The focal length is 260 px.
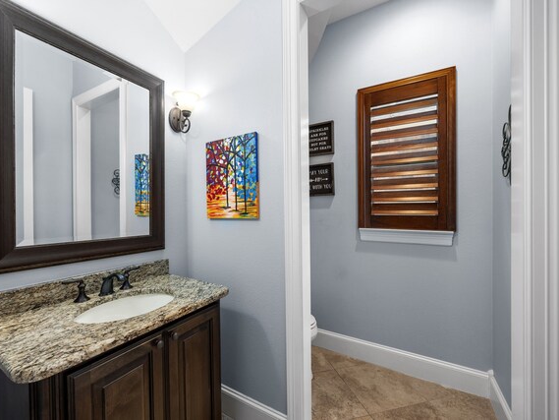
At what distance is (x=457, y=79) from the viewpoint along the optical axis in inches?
75.2

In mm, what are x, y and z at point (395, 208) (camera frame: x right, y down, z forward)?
(914, -15, 2122)

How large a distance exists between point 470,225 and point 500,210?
29 centimetres

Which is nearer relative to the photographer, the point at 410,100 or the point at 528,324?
the point at 528,324

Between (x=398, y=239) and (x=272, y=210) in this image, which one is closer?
(x=272, y=210)

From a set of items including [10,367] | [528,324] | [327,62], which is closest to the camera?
[10,367]

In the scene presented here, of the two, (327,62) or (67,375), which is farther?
(327,62)

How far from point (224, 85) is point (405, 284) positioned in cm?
199

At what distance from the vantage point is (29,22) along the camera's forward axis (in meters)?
1.14

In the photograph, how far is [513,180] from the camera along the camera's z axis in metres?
1.06

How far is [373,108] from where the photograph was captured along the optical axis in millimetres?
2187

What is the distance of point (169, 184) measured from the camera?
1.76 meters

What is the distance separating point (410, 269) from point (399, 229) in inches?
12.7

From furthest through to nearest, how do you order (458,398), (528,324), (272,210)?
(458,398)
(272,210)
(528,324)

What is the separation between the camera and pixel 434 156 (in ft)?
6.50

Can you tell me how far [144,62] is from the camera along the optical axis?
1621 mm

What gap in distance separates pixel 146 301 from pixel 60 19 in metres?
1.46

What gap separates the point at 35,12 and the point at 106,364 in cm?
154

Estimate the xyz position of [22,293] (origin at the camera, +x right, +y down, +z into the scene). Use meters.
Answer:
(-1.11, 0.36, 1.10)

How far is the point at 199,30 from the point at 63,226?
4.83 ft

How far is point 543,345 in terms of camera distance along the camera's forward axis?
95 centimetres

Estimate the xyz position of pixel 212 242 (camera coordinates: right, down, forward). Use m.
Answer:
(-0.45, 0.22, 1.75)

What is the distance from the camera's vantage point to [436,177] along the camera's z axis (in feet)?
6.51
